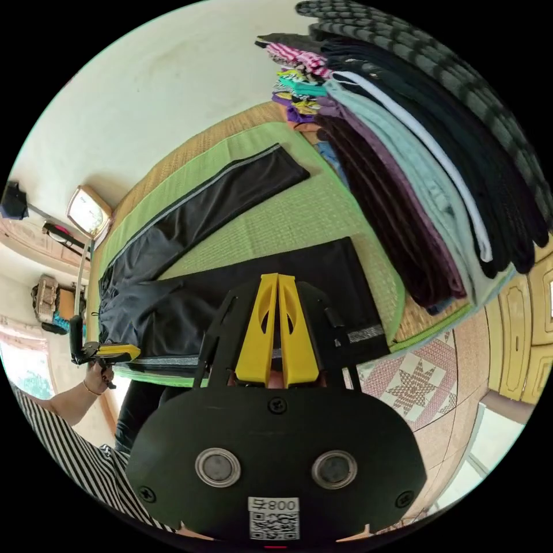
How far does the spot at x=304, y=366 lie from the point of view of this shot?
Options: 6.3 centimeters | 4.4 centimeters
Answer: 6.3 centimeters
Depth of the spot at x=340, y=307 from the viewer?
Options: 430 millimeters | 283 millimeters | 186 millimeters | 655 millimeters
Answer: 186 millimeters
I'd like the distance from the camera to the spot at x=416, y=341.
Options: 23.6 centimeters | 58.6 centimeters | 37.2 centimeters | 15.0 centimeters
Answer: 15.0 centimeters
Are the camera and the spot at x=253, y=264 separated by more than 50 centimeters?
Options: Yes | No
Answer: No
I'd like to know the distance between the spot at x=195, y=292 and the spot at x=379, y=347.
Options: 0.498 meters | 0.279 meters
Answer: 0.279 meters
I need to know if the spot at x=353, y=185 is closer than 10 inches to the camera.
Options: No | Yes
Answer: Yes
